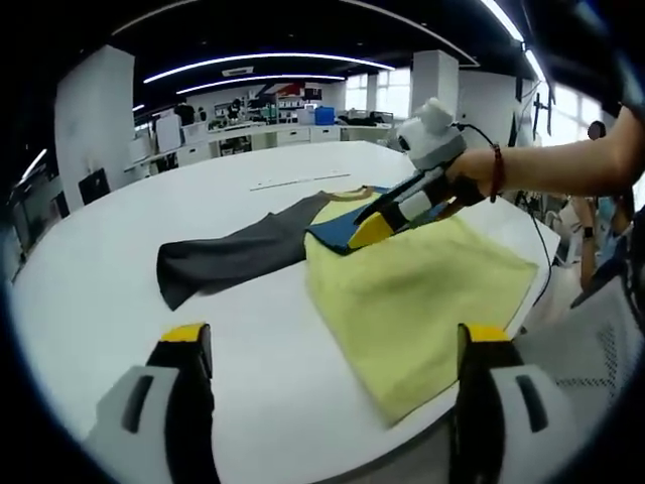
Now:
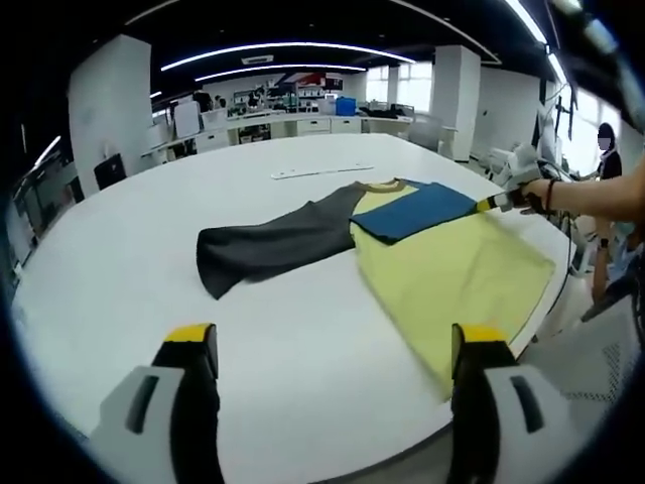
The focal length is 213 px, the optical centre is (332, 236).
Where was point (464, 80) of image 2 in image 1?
[442, 84]
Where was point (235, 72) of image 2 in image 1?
[216, 84]
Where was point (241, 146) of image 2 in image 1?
[220, 159]
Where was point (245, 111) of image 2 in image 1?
[226, 124]
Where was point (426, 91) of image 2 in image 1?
[405, 97]
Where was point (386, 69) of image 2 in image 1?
[365, 77]
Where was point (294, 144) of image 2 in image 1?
[272, 155]
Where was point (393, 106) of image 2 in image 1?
[372, 113]
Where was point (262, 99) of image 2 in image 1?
[243, 111]
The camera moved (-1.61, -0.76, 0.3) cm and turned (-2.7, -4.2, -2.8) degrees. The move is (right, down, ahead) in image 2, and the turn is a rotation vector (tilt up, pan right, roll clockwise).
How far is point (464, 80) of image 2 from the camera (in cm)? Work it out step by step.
In image 1: (442, 84)
Lens distortion: too large to triangulate
Depth by eye ≈ 282.4 cm
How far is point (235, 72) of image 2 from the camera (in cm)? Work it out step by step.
In image 1: (216, 84)
Lens distortion: too large to triangulate
Depth by eye ≈ 451.0 cm
